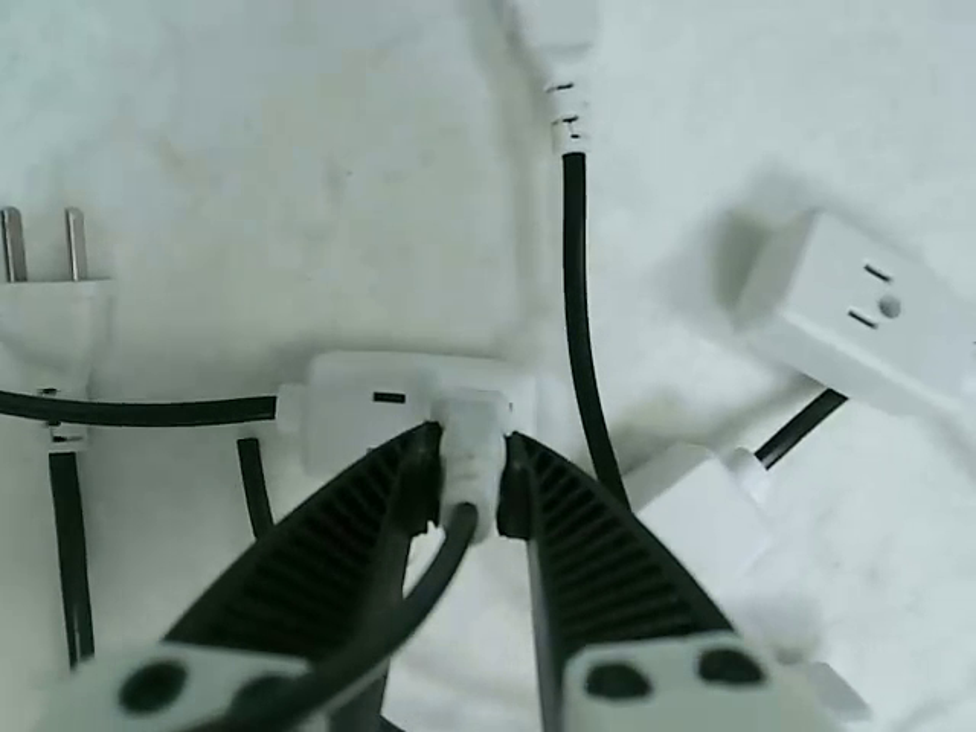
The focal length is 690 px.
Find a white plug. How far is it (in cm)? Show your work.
Location: (465, 447)
Edges: (441, 466), (504, 466)
Size in pixels = 504 - 441 = 63 px
Physical size ~ 1.2 cm
Depth = focal length * physical size / size in pixels = 690 * 1.2 / 63 = 13.1 cm
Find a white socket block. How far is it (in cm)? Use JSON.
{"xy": [360, 403], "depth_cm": 16.3}
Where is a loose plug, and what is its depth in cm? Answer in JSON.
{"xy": [55, 307], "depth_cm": 16.1}
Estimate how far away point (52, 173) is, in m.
0.161
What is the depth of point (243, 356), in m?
0.165
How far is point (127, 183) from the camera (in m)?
0.162
